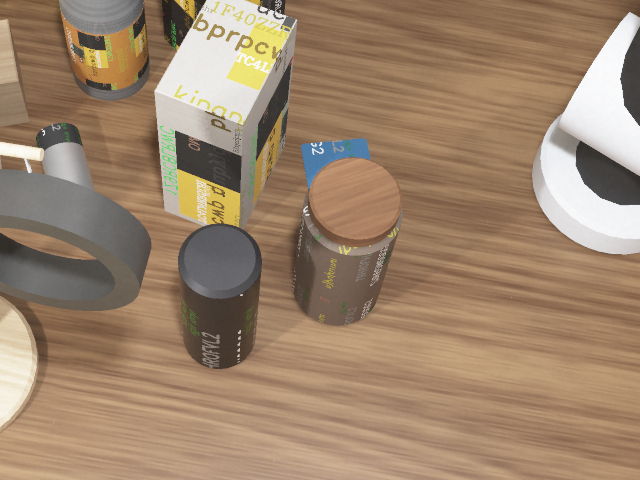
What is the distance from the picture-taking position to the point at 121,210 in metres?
0.537

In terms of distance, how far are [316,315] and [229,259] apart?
0.136 m

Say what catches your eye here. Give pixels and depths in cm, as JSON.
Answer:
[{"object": "battery", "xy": [64, 154], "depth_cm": 85.8}, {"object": "jar", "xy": [346, 240], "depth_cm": 72.5}]

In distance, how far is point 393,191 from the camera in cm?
73.8

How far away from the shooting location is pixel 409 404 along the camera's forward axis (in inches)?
32.53

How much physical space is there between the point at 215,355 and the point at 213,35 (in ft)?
0.723

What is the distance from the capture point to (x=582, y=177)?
0.881m

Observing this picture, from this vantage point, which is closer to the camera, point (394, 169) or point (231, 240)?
point (231, 240)

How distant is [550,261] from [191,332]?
0.292m

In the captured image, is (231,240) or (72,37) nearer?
(231,240)

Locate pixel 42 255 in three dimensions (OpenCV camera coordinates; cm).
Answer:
(-14.6, 0.8, 59.9)

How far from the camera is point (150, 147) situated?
0.905m

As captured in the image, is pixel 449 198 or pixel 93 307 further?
pixel 449 198

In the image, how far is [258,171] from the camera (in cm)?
84.5

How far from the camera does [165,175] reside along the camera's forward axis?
2.719 ft

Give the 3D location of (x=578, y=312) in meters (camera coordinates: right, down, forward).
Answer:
(0.197, 0.055, 0.870)

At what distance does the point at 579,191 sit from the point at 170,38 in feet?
1.161

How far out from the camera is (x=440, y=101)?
947mm
